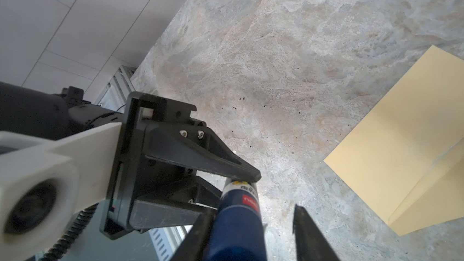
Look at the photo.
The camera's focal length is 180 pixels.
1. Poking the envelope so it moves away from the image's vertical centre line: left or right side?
left
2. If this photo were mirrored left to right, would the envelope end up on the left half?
yes
